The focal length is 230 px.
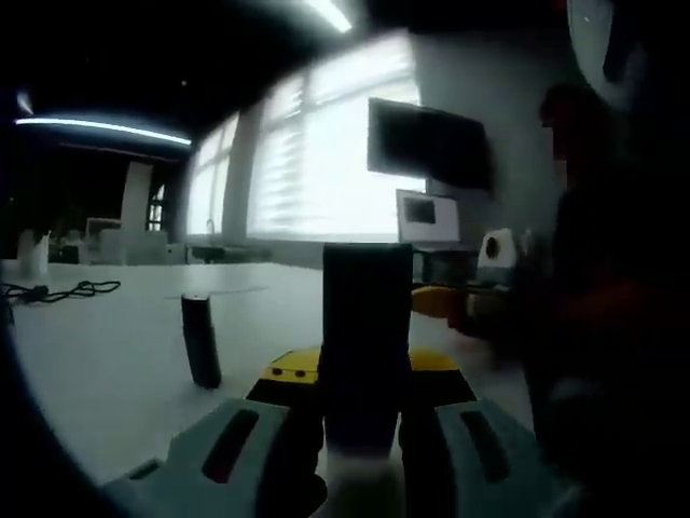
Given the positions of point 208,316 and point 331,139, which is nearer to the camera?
point 208,316

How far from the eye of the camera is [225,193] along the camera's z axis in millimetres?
2397

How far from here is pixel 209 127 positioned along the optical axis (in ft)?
8.99

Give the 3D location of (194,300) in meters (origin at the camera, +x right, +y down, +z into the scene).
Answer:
(-0.123, 0.037, 0.143)

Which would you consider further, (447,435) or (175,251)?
(175,251)

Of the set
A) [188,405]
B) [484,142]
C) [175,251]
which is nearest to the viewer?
[188,405]

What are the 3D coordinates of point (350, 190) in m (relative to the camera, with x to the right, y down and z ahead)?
(-0.015, -0.409, 1.471)

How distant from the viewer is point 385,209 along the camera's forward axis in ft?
4.40

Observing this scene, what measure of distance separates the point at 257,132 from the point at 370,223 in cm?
175.6

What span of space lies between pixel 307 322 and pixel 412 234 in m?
0.72

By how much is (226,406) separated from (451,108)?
148.9cm

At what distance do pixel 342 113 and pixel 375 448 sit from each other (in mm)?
1827

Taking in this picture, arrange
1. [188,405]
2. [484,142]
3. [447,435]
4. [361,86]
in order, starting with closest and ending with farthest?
[447,435], [188,405], [484,142], [361,86]

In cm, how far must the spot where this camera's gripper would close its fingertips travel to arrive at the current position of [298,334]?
22.1

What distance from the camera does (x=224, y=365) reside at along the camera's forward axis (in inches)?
7.94

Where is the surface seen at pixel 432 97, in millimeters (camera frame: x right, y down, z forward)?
(496, -964, 1125)

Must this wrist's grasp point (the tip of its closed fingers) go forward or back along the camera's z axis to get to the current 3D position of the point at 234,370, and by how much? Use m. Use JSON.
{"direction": "forward", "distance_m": 0.071}

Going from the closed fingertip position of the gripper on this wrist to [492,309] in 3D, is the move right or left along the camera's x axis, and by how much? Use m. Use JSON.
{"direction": "right", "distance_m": 0.135}

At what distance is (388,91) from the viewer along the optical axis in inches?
51.00

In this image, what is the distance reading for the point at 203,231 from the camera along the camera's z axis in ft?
9.12

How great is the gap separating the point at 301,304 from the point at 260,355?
22.8 cm

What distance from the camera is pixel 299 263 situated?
5.664 ft

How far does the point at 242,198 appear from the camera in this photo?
2188 millimetres

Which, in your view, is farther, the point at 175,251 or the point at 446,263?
the point at 175,251

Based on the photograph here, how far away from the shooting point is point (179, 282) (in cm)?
53.1

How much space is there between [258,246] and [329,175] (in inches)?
38.61

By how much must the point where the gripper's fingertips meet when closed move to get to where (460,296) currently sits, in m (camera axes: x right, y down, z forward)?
(0.102, -0.010, 0.068)
